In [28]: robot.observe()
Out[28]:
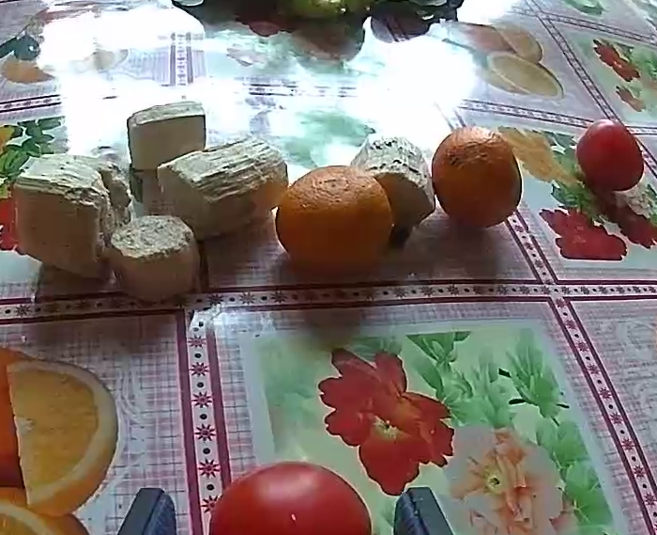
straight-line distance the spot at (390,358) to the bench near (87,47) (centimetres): 22.3
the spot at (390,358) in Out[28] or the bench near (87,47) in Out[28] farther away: bench near (87,47) in Out[28]
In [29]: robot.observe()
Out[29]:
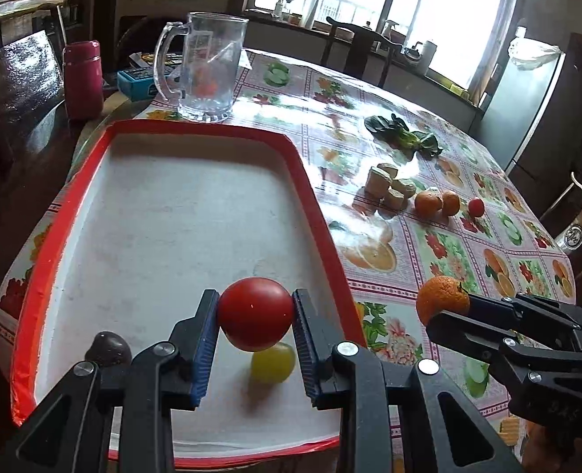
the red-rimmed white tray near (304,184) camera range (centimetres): 25.9
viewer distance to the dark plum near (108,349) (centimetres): 11.2
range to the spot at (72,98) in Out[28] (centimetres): 23.2
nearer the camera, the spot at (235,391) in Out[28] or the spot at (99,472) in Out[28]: spot at (99,472) in Out[28]
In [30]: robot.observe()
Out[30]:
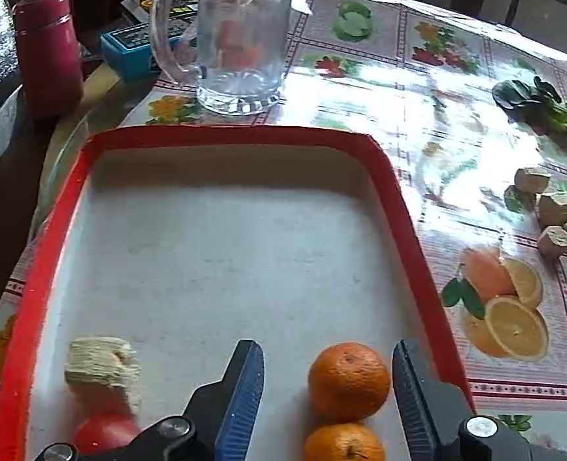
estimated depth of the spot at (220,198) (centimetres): 26.3
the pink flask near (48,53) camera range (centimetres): 33.4
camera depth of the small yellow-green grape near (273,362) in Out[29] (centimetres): 14.1
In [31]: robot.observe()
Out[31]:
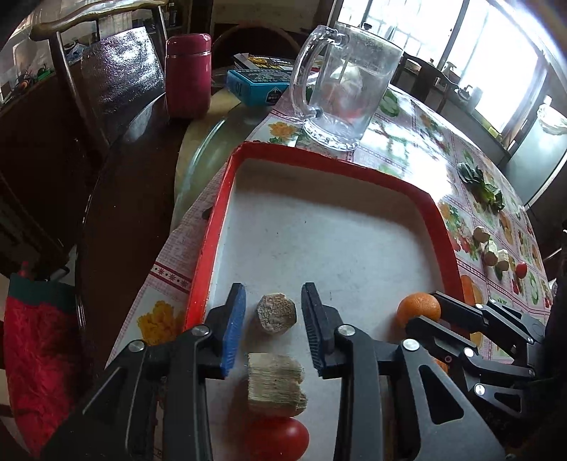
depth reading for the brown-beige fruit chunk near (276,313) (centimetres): 11.3
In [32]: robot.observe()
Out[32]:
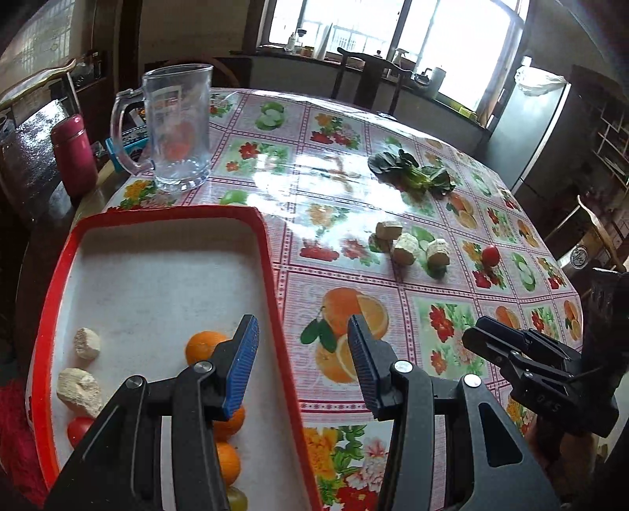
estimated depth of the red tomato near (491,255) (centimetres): 29.1
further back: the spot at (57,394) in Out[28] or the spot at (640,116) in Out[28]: spot at (640,116) in Out[28]
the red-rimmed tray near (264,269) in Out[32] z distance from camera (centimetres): 20.5
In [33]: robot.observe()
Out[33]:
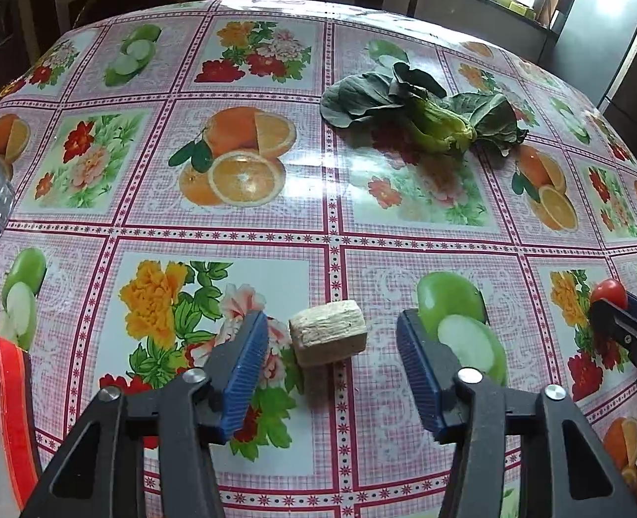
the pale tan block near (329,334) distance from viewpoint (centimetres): 10.9
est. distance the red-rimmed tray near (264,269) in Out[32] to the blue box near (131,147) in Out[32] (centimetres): 28.7
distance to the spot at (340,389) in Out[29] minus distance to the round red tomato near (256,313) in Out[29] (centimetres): -3.3
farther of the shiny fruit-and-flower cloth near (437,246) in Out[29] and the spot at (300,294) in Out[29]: shiny fruit-and-flower cloth near (437,246) in Out[29]
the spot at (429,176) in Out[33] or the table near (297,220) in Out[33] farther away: spot at (429,176) in Out[33]
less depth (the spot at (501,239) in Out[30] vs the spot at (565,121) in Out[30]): spot at (501,239) in Out[30]
